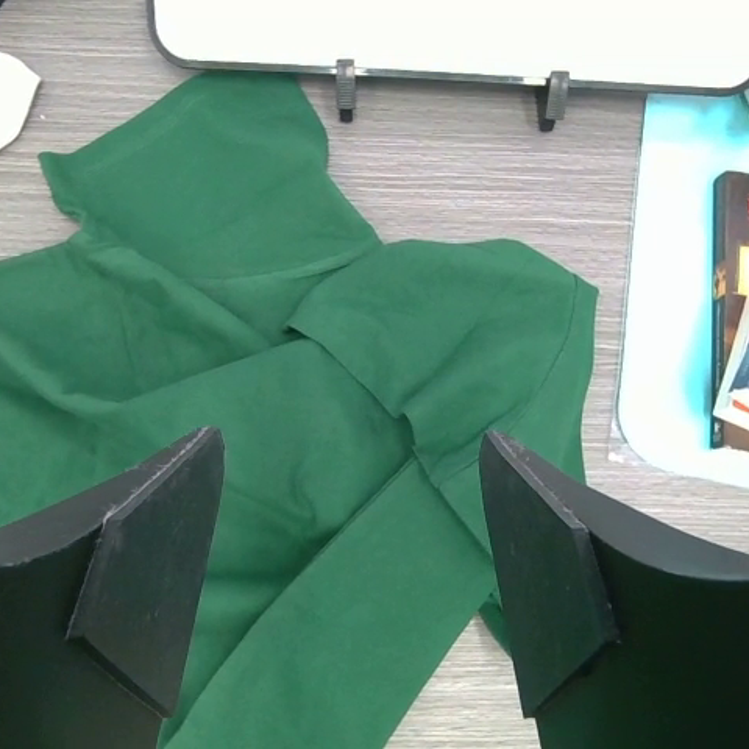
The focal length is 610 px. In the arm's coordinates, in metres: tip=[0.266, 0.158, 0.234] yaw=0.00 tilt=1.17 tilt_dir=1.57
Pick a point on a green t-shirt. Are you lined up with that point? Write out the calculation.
Green t-shirt: pixel (220, 292)
Going straight down, the gripper lands at: (347, 508)
Offset right in the picture ~ -0.083 m
Offset up in the picture ~ 0.136 m
Picture right, in the arm's axes = (cos(yaw), sin(yaw)) = (cos(0.00), sin(0.00)) = (1.000, 0.000)
Picture up, in the arm's axes = (-sin(yaw), cos(yaw)) = (0.000, 1.000)
Move = offset right * picture right + offset up * picture up = -0.083 * (1.000, 0.000) + 0.136 * (0.000, 1.000) = (-0.083, 0.136) m
New position = tip + move = (0.266, 0.158) + (-0.083, 0.136) = (0.183, 0.294) m
Length of the move = sqrt((-0.083)**2 + 0.136**2) = 0.159 m
Lined up (within 0.02 m)? 0.159 >= 0.02, so no
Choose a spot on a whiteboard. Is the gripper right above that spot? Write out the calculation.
Whiteboard: pixel (692, 46)
Going straight down, the gripper lands at: (347, 508)
Offset right in the picture ~ 0.226 m
Offset up in the picture ~ 0.304 m
Picture right, in the arm's axes = (cos(yaw), sin(yaw)) = (cos(0.00), sin(0.00)) = (1.000, 0.000)
Picture up, in the arm's axes = (-sin(yaw), cos(yaw)) = (0.000, 1.000)
Move = offset right * picture right + offset up * picture up = 0.226 * (1.000, 0.000) + 0.304 * (0.000, 1.000) = (0.226, 0.304) m
New position = tip + move = (0.266, 0.158) + (0.226, 0.304) = (0.492, 0.462) m
Length of the move = sqrt(0.226**2 + 0.304**2) = 0.379 m
Lined up (within 0.02 m)? 0.379 >= 0.02, so no
